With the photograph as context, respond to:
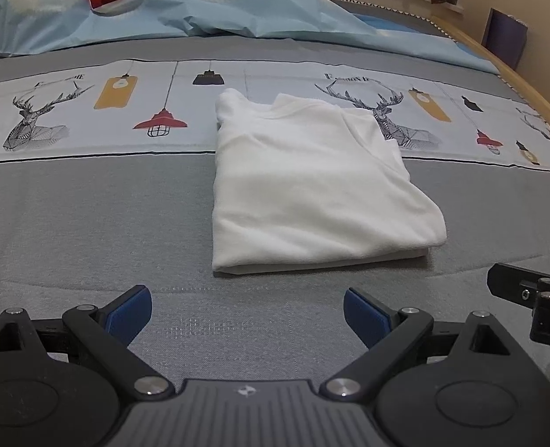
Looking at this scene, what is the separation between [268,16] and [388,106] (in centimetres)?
41.5

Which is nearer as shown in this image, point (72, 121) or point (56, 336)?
point (56, 336)

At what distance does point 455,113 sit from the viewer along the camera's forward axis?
59.4 cm

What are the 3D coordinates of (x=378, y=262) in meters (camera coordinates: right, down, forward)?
(0.107, 0.041, 0.325)

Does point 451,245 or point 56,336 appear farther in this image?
point 451,245

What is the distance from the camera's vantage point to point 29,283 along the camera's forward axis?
25.4 centimetres

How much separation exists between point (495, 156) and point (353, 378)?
0.622 m

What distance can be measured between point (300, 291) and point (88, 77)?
57.6 cm

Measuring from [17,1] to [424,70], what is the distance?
1125 millimetres

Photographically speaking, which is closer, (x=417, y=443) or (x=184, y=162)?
(x=417, y=443)

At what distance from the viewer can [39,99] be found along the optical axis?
0.464 m

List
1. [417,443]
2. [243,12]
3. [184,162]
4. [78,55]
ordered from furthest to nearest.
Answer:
[243,12]
[78,55]
[184,162]
[417,443]

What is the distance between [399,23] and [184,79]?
3.232ft

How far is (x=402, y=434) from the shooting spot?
4.6cm

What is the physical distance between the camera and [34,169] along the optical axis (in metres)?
0.351

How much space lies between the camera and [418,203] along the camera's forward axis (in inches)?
12.68

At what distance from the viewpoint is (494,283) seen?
0.516 ft

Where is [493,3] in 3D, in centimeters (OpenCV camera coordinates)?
(106.0, -100.4, 101.0)

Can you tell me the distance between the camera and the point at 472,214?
39.4 centimetres

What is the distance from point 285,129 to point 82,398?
36.8 centimetres

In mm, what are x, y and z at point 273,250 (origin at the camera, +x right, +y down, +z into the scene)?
(-1, 24, 291)

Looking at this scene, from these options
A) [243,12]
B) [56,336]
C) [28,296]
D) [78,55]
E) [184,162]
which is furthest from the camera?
[243,12]

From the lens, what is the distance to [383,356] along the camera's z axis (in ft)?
0.242
